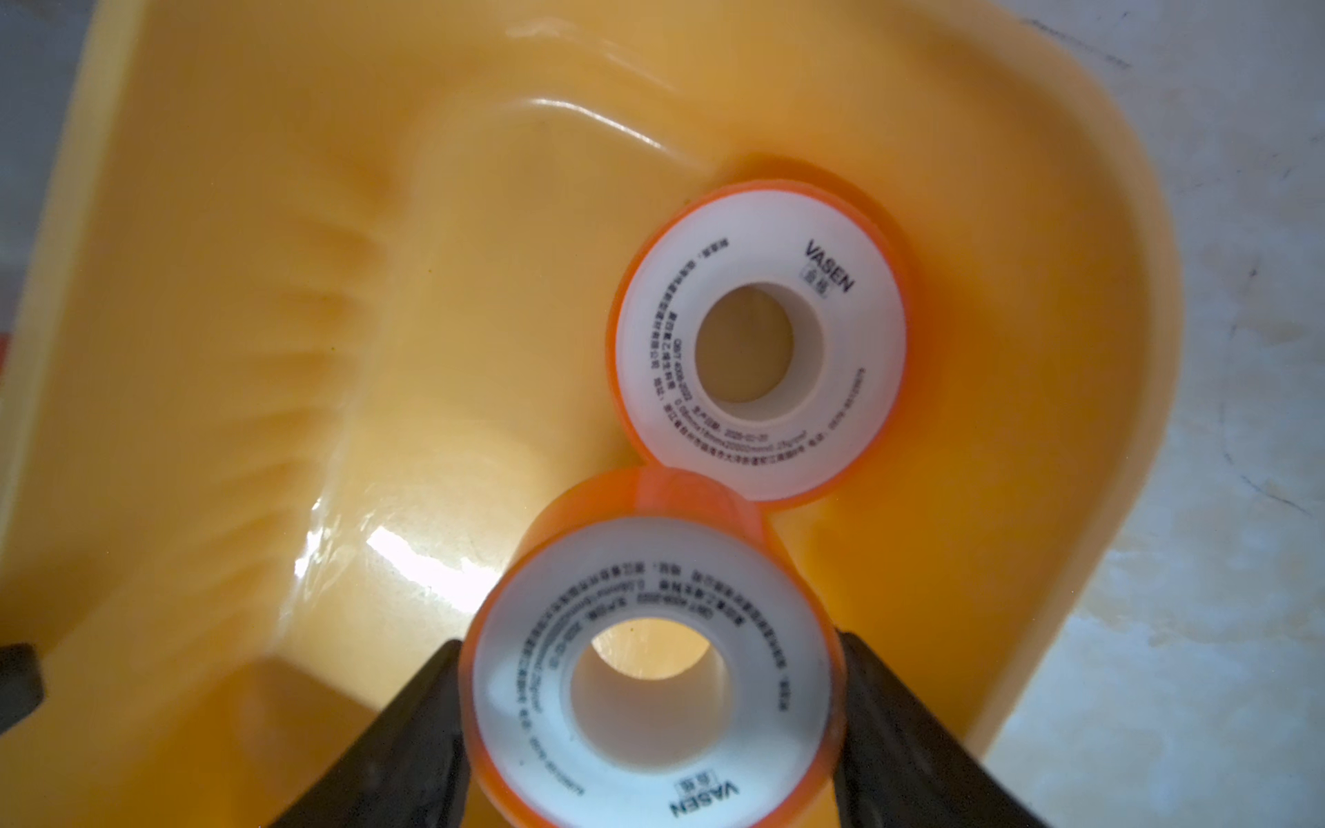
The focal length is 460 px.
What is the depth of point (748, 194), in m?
0.108
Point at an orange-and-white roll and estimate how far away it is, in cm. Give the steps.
Position in the image: (582, 774)
Edge pixels: (464, 647), (840, 647)
Span in pixels = 840 - 464 = 376 px
Physical span ~ 6.0 cm
Depth = focal length * physical span / span in pixels = 460 * 6.0 / 376 = 7.3 cm
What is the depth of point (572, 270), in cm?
13.2
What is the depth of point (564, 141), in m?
0.128
